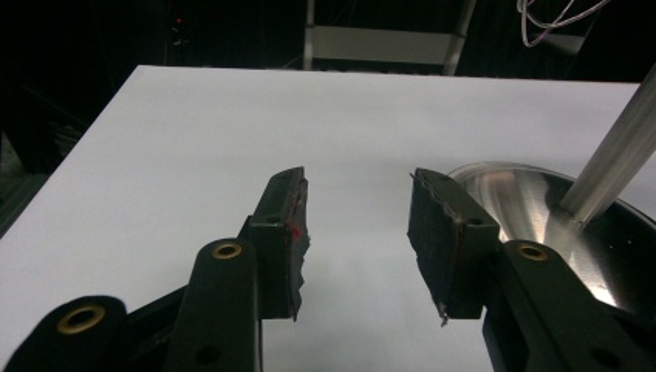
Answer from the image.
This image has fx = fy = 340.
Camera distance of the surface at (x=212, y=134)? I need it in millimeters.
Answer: Roughly 250 mm from the viewpoint.
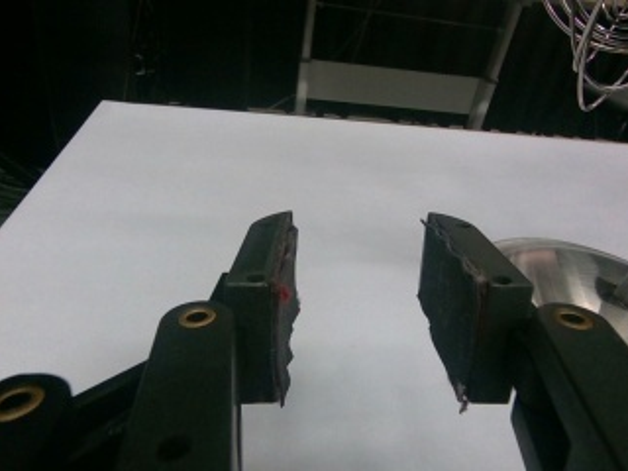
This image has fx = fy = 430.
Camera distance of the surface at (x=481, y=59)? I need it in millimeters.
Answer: Roughly 1709 mm from the viewpoint.
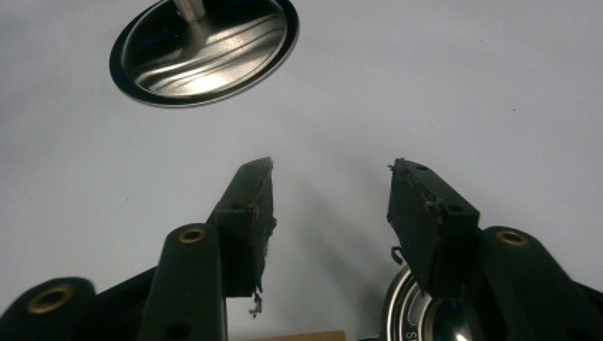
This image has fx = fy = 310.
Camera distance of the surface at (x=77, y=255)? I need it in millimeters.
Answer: Roughly 158 mm from the viewpoint.
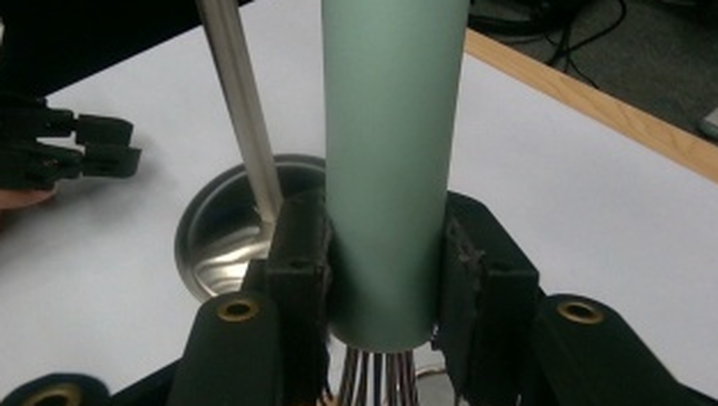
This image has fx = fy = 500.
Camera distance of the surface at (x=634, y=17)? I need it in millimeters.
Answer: Roughly 1638 mm from the viewpoint.
